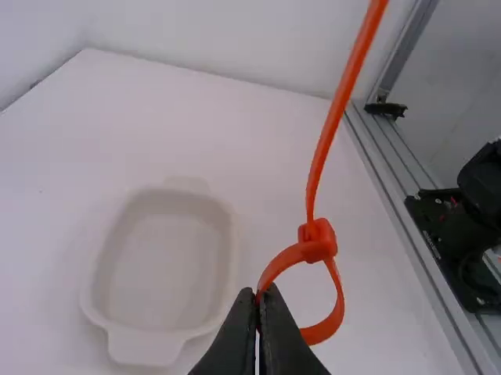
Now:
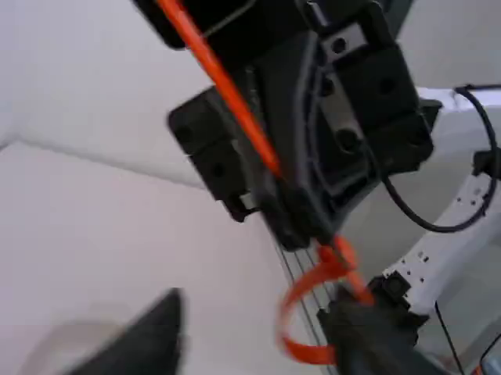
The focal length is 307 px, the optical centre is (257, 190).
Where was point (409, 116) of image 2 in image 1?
moved
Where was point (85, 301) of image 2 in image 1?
[166, 175]
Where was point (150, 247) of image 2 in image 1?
[224, 133]
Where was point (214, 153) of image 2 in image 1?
moved
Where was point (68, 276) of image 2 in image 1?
[149, 153]
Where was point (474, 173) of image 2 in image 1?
moved
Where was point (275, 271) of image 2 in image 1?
[356, 163]
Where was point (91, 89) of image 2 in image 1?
out of view
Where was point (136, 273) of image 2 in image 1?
[212, 155]
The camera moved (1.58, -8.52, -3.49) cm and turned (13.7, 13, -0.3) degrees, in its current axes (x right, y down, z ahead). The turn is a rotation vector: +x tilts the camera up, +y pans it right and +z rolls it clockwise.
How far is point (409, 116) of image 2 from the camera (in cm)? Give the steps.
Same point in image 1: it moved, so can't triangulate
Depth ≈ 13.0 cm
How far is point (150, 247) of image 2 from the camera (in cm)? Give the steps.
Same point in image 1: (224, 133)
Lens distortion: small
Corrected for the turn = (224, 133) rotated by (-13.7, -13, 0.3) degrees = (151, 206)
Disparity in y = 206 - 247 = -41 px
Pixels from centre = 206 - 190 = 16 px
Depth = (focal length · move down - pixels from centre · move ahead) / disparity = (307 · (-8.52) - 16 · (-3.49)) / (-41) = (-2615.64 - (-55.84)) / (-41) = -2559.8 / (-41) = 62.4 cm
